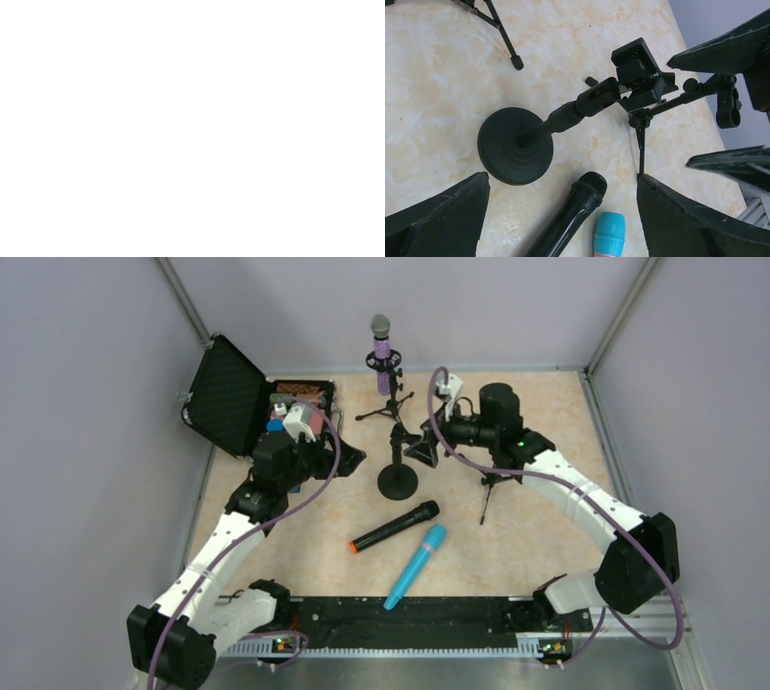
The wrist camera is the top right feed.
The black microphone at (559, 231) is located 23 centimetres from the end effector's fingertips.
